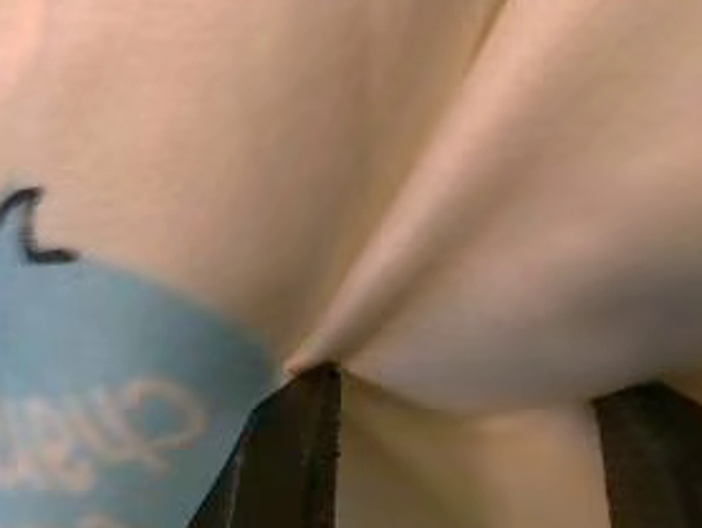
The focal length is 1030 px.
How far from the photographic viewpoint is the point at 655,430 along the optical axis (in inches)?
3.48

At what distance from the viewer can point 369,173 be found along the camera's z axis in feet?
0.265

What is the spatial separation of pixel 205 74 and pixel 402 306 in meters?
0.029

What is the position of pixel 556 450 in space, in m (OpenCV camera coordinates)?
(0.021, 0.019, 0.104)

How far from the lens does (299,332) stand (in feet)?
0.302

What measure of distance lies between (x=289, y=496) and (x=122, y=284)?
2.4 centimetres

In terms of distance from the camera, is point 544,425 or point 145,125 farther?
point 544,425

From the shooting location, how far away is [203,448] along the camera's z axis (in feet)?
0.331

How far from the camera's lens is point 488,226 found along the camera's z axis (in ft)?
0.265

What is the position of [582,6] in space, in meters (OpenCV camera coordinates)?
(0.015, -0.017, 0.067)

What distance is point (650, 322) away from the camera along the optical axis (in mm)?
86

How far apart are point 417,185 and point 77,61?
0.027m

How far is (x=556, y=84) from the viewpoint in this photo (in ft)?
0.232

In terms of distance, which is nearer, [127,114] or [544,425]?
[127,114]

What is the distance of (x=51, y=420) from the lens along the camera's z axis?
0.102 meters

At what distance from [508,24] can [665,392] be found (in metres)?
0.041

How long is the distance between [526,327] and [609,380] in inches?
0.51

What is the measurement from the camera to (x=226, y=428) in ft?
0.323

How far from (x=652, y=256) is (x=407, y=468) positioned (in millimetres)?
37

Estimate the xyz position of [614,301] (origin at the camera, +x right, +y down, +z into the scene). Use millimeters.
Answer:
(22, 3, 84)
